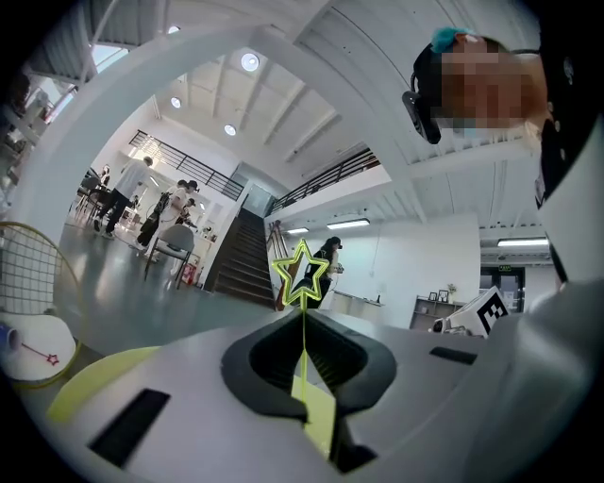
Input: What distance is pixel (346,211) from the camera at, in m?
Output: Pixel (346,211) sits 3.14 metres from the camera.
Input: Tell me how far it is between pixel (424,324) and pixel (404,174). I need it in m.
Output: The estimated distance from pixel (404,174) to pixel (424,324) is 2.10 metres.
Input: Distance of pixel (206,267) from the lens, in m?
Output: Looking through the camera, pixel (206,267) is about 1.89 metres away.
